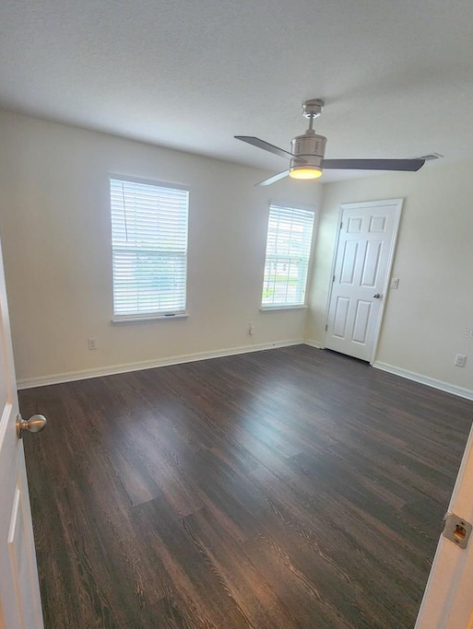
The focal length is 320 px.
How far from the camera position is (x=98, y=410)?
2.71 m

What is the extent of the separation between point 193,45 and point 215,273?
2.54 m

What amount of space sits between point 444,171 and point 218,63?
3.03 m

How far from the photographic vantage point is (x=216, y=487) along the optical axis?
1.94m

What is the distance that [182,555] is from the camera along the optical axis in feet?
4.82

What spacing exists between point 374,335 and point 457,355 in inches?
37.2

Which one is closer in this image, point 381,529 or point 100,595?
point 100,595

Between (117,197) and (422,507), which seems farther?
(117,197)

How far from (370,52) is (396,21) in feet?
0.74

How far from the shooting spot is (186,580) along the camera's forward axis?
1354 mm

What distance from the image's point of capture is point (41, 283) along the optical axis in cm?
297

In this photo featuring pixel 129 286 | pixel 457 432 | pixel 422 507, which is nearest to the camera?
pixel 422 507

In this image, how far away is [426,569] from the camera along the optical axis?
60.9 inches

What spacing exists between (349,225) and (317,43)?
10.4ft

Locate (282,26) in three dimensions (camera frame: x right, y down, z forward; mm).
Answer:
(213, -1379, 1646)

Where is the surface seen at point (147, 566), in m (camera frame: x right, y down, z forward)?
(-0.42, 1.18, 1.40)

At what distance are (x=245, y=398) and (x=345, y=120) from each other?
2.54 m

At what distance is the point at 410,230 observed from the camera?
161 inches

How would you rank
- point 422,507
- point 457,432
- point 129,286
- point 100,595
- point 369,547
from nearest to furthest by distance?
point 100,595
point 369,547
point 422,507
point 457,432
point 129,286

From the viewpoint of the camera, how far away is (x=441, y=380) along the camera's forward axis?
385 centimetres

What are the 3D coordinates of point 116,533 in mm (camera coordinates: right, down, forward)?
(-622, 1138, 1546)

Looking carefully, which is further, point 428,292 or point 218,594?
point 428,292

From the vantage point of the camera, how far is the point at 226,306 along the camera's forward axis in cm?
437
